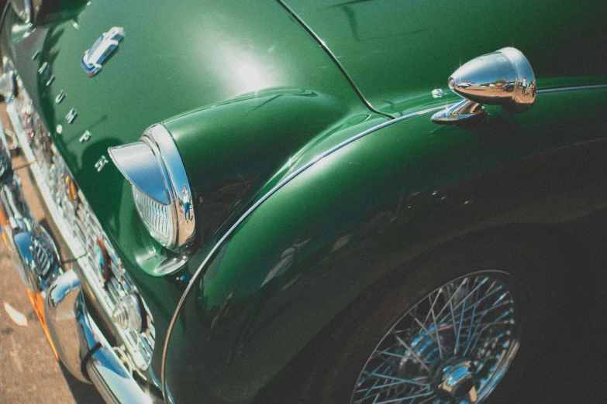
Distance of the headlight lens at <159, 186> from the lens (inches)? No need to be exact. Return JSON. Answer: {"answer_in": 49}
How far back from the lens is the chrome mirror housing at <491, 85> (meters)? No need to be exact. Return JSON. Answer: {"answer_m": 1.26}
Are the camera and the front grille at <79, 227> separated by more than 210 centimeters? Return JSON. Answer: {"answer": false}
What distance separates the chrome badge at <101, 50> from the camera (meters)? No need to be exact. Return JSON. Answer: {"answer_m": 1.56}
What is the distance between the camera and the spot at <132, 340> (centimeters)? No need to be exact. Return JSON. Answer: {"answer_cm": 142}
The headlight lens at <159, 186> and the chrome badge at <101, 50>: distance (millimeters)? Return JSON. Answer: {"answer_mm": 433}
